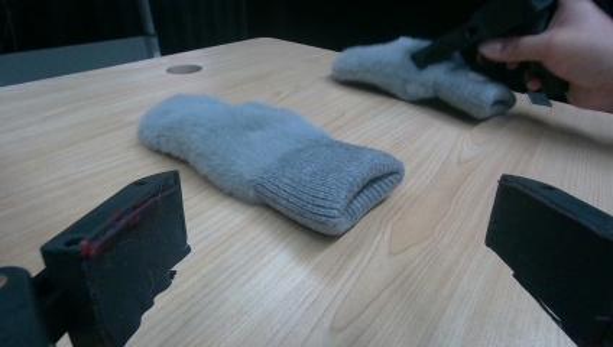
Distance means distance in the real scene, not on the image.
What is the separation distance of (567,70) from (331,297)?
0.962 feet

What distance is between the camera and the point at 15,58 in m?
1.29

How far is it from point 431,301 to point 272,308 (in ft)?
0.26

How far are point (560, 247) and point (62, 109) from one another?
0.42 m

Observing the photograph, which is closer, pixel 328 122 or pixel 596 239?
pixel 596 239

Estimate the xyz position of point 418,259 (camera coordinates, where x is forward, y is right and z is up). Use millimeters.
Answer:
(177, 63, -48)

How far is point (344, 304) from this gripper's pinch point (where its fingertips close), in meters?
0.07

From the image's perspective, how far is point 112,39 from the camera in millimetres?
1517

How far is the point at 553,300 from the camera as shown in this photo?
0.244 feet

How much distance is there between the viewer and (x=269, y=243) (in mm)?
183

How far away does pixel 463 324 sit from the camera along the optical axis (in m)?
0.14

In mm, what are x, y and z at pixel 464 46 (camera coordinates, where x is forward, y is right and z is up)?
(306, 155, 125)

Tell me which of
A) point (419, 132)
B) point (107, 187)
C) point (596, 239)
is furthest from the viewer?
point (419, 132)

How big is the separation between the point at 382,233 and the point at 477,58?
0.825 feet

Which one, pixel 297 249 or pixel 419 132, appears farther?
pixel 419 132

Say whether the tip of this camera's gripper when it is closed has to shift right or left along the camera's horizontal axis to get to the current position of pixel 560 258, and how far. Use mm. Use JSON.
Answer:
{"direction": "right", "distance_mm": 49}

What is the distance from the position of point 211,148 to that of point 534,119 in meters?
0.35

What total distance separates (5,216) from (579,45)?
44.4cm

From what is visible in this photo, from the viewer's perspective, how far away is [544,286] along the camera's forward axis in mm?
76

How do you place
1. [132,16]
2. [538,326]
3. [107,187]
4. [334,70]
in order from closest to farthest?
[538,326]
[107,187]
[334,70]
[132,16]

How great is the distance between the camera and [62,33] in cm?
137.0

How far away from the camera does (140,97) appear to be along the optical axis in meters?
0.36

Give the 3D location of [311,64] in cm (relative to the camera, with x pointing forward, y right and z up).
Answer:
(50.1, 0.8, 17.5)

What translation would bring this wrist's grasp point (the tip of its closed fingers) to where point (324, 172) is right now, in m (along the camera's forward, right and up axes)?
(0.071, 0.001, 0.008)

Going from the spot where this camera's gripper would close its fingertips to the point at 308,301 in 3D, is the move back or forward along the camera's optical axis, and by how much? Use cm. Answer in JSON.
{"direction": "forward", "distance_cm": 3.9}

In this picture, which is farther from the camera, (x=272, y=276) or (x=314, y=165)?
(x=314, y=165)

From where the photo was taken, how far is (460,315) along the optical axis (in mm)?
148
